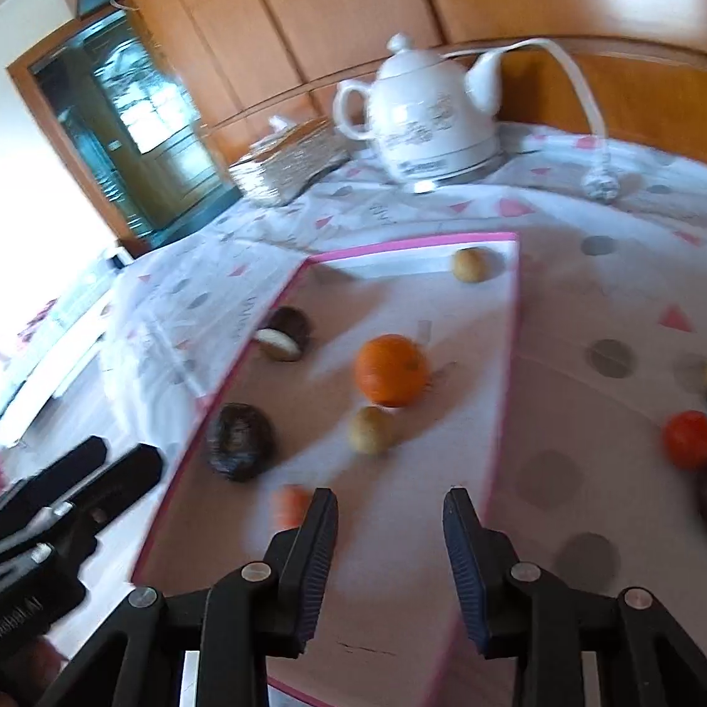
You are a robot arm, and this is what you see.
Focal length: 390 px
**Question:** With the gripper opened to 2.3 cm, will the orange at (392,370) fit between the fingers? Return a boolean.
**Answer:** False

**Question:** width of the cut dark stub at (284,336)? Give it in cm. Use a full sentence.
**Answer:** The cut dark stub at (284,336) is approximately 3.6 cm in width.

**Question:** To pick up the brown round fruit at (371,429), how wide is it across? Give it in cm. Use a full sentence.
**Answer:** In reality, the brown round fruit at (371,429) is 2.3 cm wide.

**Question:** How far does the cut dark stub at (284,336) sit from the brown round fruit at (371,429)? Give it in cm. Use a full sentence.
**Answer:** A string stretched from the brown round fruit at (371,429) to the cut dark stub at (284,336) would measure 11.0 cm.

**Question:** Estimate the true distance between the orange at (392,370) and the pink-rimmed tray at (371,667). Give it in cm. Use a full sentence.
**Answer:** The segment joining the orange at (392,370) and the pink-rimmed tray at (371,667) has a length of 14.6 cm.

**Question:** Depth of the brown round fruit at (371,429) from the viewer? Give it in cm. Use a full sentence.
**Answer:** The distance between the lens and the brown round fruit at (371,429) is 19.2 cm.

**Question:** Along the viewing direction, how far away is the orange at (392,370)? Give it in cm. Use a full sentence.
**Answer:** The camera depth at the orange at (392,370) is 19.9 cm.

